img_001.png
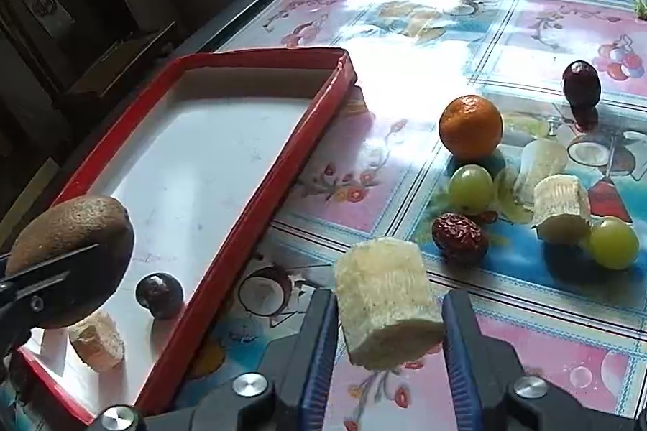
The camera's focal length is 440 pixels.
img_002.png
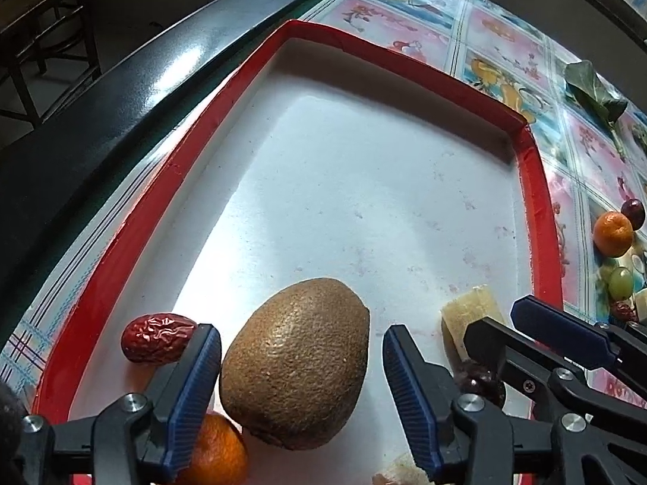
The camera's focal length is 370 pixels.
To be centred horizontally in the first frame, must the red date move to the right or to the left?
left
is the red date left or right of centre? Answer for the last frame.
left
